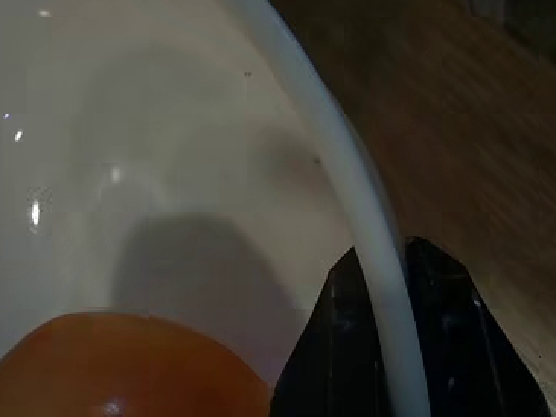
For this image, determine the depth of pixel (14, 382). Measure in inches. 4.7 inches
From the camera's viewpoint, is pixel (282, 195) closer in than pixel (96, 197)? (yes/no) yes
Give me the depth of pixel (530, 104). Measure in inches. 5.4 inches
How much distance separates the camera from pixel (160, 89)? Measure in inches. 5.5 inches
